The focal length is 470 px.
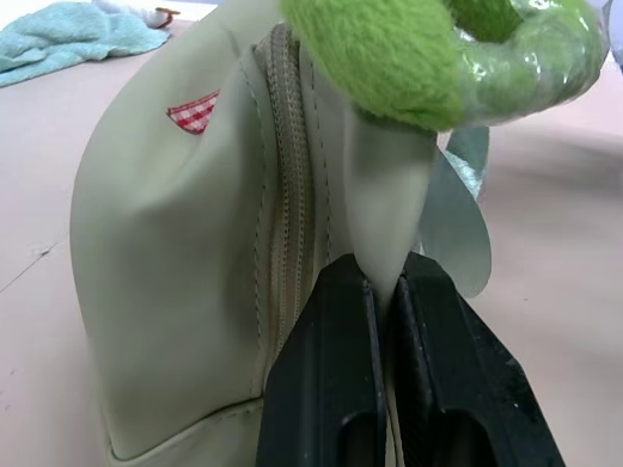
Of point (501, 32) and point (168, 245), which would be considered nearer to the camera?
point (501, 32)

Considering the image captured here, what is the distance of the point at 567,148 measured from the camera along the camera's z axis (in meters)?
0.38

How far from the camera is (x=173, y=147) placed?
0.357ft

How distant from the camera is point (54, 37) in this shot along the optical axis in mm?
524

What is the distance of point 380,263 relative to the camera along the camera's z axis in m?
0.08

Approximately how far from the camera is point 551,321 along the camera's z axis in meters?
0.24

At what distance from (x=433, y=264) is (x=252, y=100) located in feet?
0.16

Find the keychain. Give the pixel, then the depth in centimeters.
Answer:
(428, 29), 6.2 centimeters

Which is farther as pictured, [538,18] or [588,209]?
[588,209]

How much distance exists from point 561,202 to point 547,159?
2.37 inches

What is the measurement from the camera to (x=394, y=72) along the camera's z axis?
62mm

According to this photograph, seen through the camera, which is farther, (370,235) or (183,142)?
(183,142)

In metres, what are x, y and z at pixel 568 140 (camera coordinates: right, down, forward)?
(0.221, -0.080, 0.393)

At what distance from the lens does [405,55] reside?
62 millimetres

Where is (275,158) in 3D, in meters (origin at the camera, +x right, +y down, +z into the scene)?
(-0.007, -0.015, 0.097)

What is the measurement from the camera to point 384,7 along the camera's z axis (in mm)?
63

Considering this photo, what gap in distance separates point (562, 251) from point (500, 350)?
25.4 centimetres
